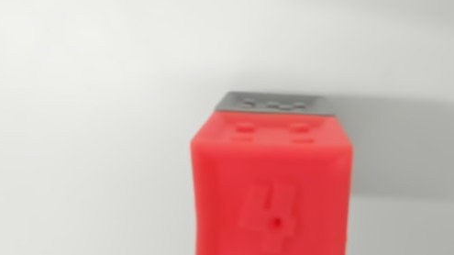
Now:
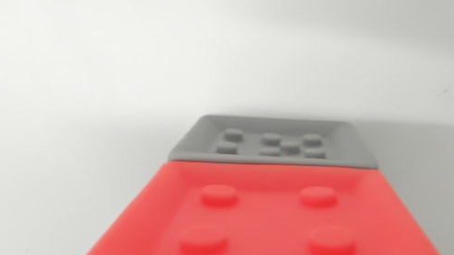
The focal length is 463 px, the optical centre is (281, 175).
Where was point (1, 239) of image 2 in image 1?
[91, 176]
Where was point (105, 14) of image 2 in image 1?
[167, 25]
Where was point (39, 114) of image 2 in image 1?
[121, 90]
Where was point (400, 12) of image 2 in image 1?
[355, 24]
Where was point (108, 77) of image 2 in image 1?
[167, 66]
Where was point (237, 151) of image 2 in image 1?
[253, 107]
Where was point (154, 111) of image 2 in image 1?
[196, 88]
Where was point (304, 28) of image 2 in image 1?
[294, 34]
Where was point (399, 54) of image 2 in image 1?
[356, 51]
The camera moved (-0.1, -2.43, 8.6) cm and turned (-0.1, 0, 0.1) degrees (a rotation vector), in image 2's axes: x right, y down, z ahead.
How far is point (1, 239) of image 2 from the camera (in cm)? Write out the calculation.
In image 1: (91, 176)
Lens distortion: small
Without the rotation = (91, 176) rotated by (0.1, 0, -0.1) degrees = (91, 176)
Disparity in x = 91 − 1 = 90 px
Pixels from centre = 91 − 281 = -190 px
Depth = (focal length × move right − pixels from centre × move ahead) / disparity = (463 × (-0.1) − (-190) × 8.6) / 90 = (-46.3 − (-1634)) / 90 = 1587.7 / 90 = 17.6 cm
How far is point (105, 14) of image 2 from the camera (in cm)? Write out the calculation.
In image 1: (167, 25)
Lens distortion: small
Without the rotation = (167, 25) rotated by (0.1, 0, -0.1) degrees = (167, 24)
Disparity in x = 167 − 105 = 62 px
Pixels from centre = 167 − 281 = -114 px
Depth = (focal length × move right − pixels from centre × move ahead) / disparity = (463 × (-0.1) − (-114) × 8.6) / 62 = (-46.3 − (-980.4)) / 62 = 934.1 / 62 = 15.1 cm
